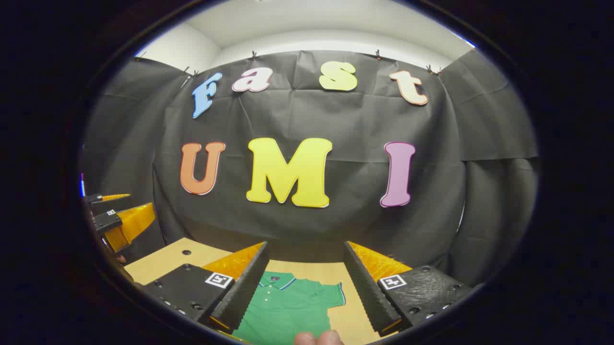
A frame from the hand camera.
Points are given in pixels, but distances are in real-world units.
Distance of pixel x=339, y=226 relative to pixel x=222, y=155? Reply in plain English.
About 62.2 centimetres.
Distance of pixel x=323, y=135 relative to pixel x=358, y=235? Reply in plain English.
About 50.8 centimetres.
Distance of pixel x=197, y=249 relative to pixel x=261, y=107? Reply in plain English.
About 88.3 centimetres.
